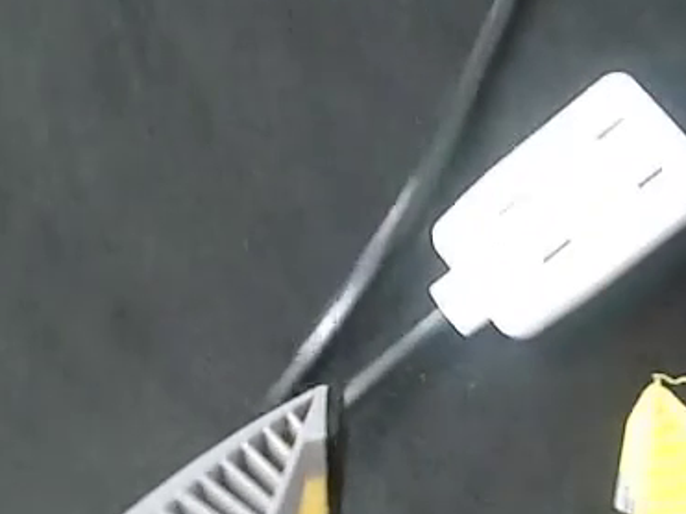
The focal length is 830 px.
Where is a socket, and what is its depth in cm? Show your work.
Pixel: (574, 208)
Endpoints: (445, 316), (675, 124)
Apparent size = √((675 - 445)² + (316 - 124)²) = 300 px
Actual size ≈ 5.8 cm
Depth = focal length × actual size / apparent size = 830 × 5.8 / 300 = 16.0 cm
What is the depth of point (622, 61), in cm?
17.6
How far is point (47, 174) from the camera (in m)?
0.216
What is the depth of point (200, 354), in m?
0.199
